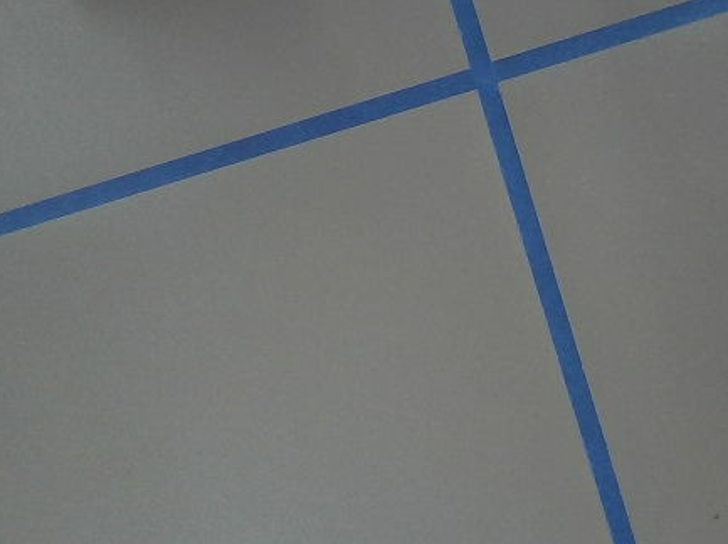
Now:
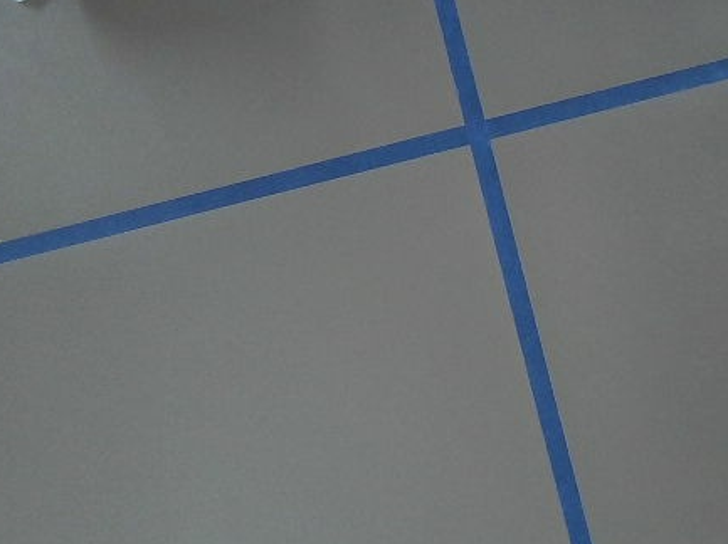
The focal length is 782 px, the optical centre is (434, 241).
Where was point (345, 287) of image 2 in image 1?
[352, 247]
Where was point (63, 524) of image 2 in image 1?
[71, 508]
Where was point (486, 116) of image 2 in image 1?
[493, 58]
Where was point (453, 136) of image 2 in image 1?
[458, 81]
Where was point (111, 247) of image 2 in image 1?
[103, 217]
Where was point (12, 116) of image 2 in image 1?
out of view
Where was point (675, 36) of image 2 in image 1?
out of view
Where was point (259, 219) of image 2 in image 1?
[258, 179]
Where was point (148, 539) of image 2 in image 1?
[162, 519]
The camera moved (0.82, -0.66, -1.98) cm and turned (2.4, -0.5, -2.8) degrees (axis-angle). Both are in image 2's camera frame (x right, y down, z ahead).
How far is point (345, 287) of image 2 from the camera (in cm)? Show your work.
In image 1: (352, 247)
Lens distortion: small
Without the rotation = (352, 247) rotated by (-2.4, 0.5, 2.8) degrees = (358, 276)
Shift in x = 358 - 345 = 13 px
Pixels from centre = 358 - 434 = -76 px
Depth = (focal length · move right - pixels from centre · move ahead) / shift = (782 · 0.82 - (-76) · (-1.98)) / 13 = (641.24 - 150.48) / 13 = 490.76 / 13 = 37.8 cm
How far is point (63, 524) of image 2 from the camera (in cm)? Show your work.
In image 1: (71, 508)
Lens distortion: small
Without the rotation = (71, 508) rotated by (-2.4, 0.5, 2.8) degrees = (60, 526)
Shift in x = 60 - 63 = -3 px, too small to triangulate
Depth ≈ 38.5 cm
